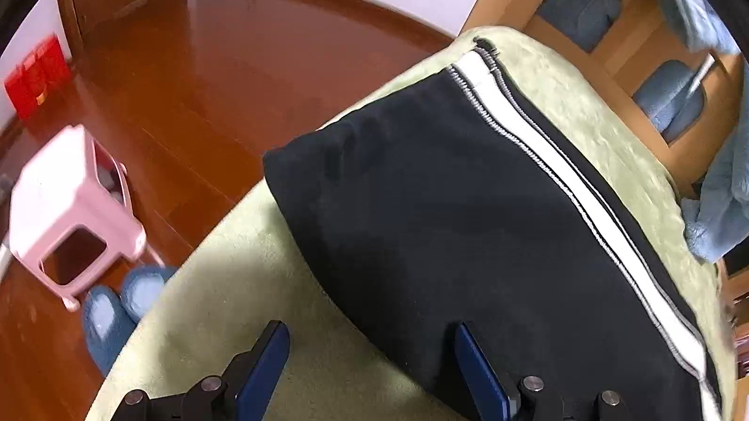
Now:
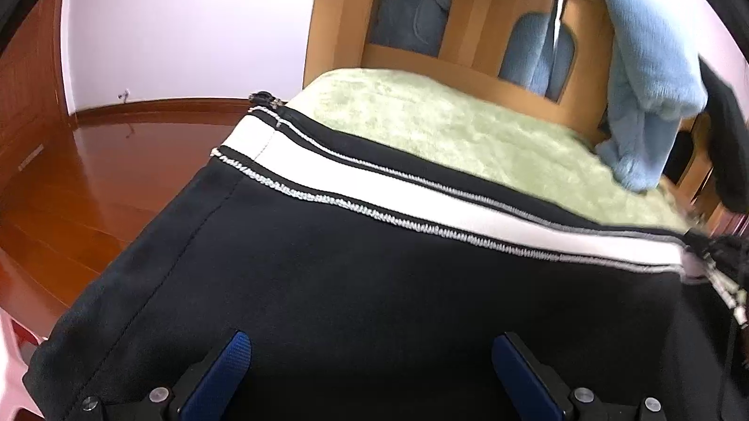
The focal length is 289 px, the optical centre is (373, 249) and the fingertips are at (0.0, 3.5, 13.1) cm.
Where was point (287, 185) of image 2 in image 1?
[491, 116]
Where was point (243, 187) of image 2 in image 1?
[461, 103]
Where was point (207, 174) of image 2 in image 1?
[442, 80]
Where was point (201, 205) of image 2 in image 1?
[436, 99]
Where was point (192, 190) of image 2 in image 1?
[431, 86]
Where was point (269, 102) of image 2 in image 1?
[490, 50]
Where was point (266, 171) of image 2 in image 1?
[480, 99]
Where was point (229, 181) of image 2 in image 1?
[455, 94]
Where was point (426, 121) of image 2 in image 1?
[570, 109]
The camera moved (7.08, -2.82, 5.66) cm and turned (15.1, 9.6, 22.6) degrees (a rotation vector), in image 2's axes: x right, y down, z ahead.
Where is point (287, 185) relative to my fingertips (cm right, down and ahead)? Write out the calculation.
In image 1: (491, 116)
Lens distortion: too large to triangulate
Depth ≈ 16.2 cm
Right of the camera ≈ -5.0 cm
Down from the camera ≈ -3.8 cm
From the fingertips = (right, down, depth) - fingertips = (-5.0, -3.8, 16.2) - (0.0, 3.5, 13.1) = (-5.0, -7.3, 3.1) cm
Would the fingertips close on that exact spot? no
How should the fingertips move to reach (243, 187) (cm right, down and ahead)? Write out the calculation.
In image 1: (461, 103)
Lens distortion: too large to triangulate
Depth ≈ 15.1 cm
Right of the camera ≈ -7.5 cm
Down from the camera ≈ -3.5 cm
From the fingertips = (right, down, depth) - fingertips = (-7.5, -3.5, 15.1) - (0.0, 3.5, 13.1) = (-7.5, -7.0, 2.0) cm
Would the fingertips close on that exact spot? no
